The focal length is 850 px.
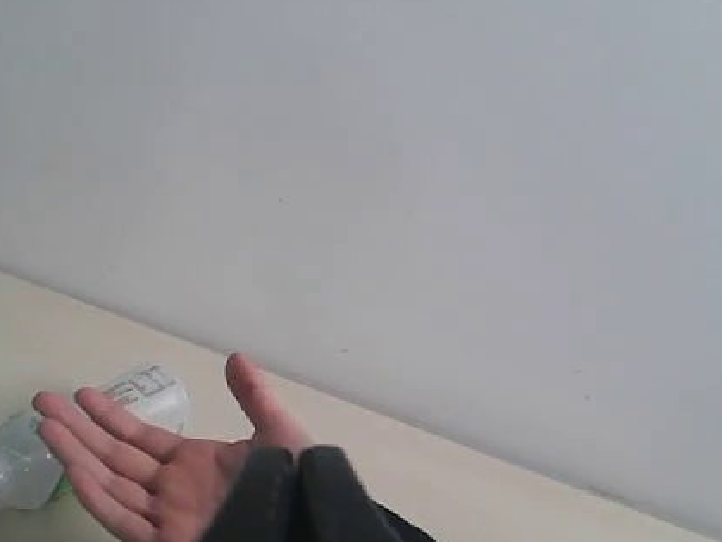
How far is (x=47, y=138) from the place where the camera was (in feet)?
2.643

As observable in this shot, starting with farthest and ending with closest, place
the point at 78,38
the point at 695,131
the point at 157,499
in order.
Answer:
the point at 78,38
the point at 695,131
the point at 157,499

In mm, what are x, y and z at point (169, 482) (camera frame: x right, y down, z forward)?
(-97, 108, 425)

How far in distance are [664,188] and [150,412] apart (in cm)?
43.0

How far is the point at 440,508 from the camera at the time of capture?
27.06 inches

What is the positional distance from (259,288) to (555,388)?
28.2 centimetres

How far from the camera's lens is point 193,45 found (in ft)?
2.429

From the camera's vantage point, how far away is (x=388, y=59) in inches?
27.73

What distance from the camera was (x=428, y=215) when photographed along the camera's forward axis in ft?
2.428

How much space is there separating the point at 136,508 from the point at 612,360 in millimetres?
462

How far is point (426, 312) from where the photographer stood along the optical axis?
30.28 inches

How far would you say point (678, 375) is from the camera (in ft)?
2.409

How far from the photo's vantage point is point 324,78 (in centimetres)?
72.2

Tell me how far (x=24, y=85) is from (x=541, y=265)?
507 mm

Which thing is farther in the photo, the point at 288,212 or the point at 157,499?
the point at 288,212

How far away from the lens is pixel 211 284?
32.03 inches

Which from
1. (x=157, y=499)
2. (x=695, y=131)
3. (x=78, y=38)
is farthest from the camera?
(x=78, y=38)

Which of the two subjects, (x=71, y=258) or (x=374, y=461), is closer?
(x=374, y=461)

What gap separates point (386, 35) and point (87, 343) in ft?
1.270

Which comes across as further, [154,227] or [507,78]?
[154,227]

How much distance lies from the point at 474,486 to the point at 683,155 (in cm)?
31.3

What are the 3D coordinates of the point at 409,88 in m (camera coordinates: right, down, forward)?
(0.039, -0.151, 0.708)

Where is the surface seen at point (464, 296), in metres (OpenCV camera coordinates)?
(0.090, 0.023, 0.756)
